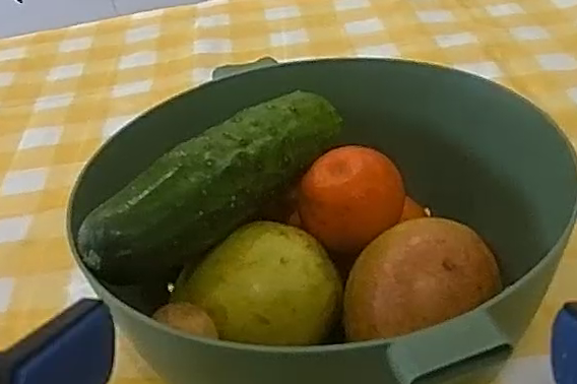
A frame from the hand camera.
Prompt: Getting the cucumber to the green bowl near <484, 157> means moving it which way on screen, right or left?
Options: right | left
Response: right

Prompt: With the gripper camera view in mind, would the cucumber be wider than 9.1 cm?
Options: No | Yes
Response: No

